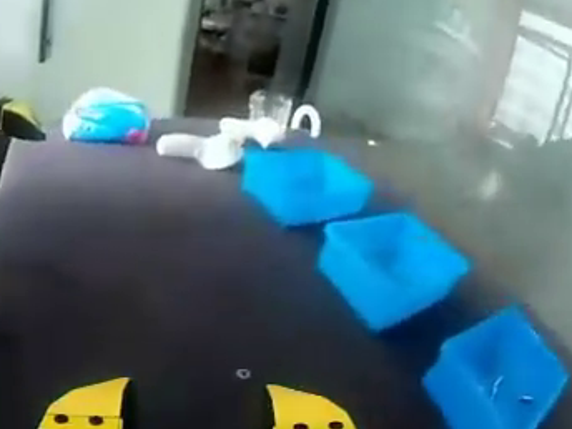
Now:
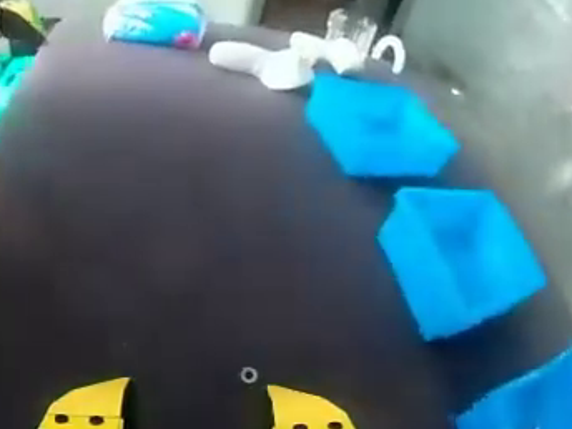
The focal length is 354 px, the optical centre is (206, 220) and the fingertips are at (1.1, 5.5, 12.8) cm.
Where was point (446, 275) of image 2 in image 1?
[382, 281]
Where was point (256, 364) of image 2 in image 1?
[248, 366]
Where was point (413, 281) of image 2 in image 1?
[354, 292]
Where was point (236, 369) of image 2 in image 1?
[232, 370]
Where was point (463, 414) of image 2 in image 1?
[426, 374]
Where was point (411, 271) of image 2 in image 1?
[351, 285]
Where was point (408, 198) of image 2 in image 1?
[335, 230]
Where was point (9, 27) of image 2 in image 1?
[11, 127]
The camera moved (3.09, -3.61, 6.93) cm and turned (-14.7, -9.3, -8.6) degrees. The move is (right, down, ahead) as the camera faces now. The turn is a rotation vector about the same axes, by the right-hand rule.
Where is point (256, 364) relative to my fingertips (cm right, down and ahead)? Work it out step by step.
In image 1: (248, 366)
Lens distortion: small
Without the rotation = (248, 366) rotated by (14.7, 9.3, 8.6) degrees = (288, 279)
Parallax in y = 279 - 364 = -85 px
Pixels from centre = 279 - 220 = 59 px
Depth = (focal length · move down - pixels from centre · move ahead) / parallax = (354 · (-3.61) - 59 · 6.93) / (-85) = (-1277.94 - 408.87) / (-85) = -1686.81 / (-85) = 19.8 cm
Right of the camera ≈ 3.0 cm
Down from the camera ≈ 8.6 cm
Offset = (right, down, depth) - fingertips = (3.0, 8.6, 19.8) - (1.1, 5.5, 12.8) = (1.9, 3.1, 7.0) cm
Between the fingers? no
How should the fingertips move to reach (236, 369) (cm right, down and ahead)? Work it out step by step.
In image 1: (232, 370)
Lens distortion: small
Without the rotation = (232, 370) rotated by (14.7, 9.3, 8.6) degrees = (272, 280)
Parallax in y = 280 - 369 = -89 px
Pixels from centre = 280 - 220 = 60 px
Depth = (focal length · move down - pixels from centre · move ahead) / parallax = (354 · (-3.61) - 60 · 6.93) / (-89) = (-1277.94 - 415.8) / (-89) = -1693.74 / (-89) = 19.0 cm
Right of the camera ≈ 1.8 cm
Down from the camera ≈ 8.6 cm
Offset = (right, down, depth) - fingertips = (1.8, 8.6, 19.0) - (1.1, 5.5, 12.8) = (0.7, 3.1, 6.2) cm
Between the fingers? no
